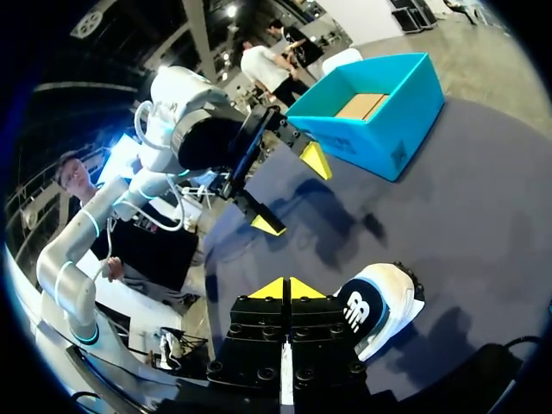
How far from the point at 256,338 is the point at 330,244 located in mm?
295

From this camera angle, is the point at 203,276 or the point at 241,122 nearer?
the point at 241,122

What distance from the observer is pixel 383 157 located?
26.5cm

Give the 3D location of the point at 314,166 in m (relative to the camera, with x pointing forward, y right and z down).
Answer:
(0.169, 0.025, -0.044)

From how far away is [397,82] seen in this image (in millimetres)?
339

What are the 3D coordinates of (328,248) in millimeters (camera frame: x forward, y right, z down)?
(340, 77, 71)

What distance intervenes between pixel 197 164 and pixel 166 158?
6.00 inches

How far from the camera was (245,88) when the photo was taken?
5.301m

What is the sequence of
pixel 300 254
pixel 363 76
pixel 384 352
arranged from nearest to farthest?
pixel 384 352 → pixel 300 254 → pixel 363 76

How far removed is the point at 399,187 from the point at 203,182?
334.5 centimetres

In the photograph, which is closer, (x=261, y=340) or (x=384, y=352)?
(x=261, y=340)

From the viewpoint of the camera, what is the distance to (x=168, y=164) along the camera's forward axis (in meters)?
0.274

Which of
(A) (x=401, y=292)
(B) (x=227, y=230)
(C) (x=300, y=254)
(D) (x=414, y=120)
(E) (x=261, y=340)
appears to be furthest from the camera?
(B) (x=227, y=230)

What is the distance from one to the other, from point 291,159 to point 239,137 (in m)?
0.455

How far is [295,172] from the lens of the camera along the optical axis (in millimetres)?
566

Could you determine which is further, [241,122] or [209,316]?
[209,316]

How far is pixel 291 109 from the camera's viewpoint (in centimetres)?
50.3

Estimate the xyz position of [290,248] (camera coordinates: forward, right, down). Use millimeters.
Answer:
(412, 5, 84)

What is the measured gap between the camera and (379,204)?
0.306m

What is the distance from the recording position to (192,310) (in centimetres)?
226.8

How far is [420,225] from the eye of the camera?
23.1 cm

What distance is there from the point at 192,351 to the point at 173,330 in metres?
0.442

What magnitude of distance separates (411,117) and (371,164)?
12.9cm
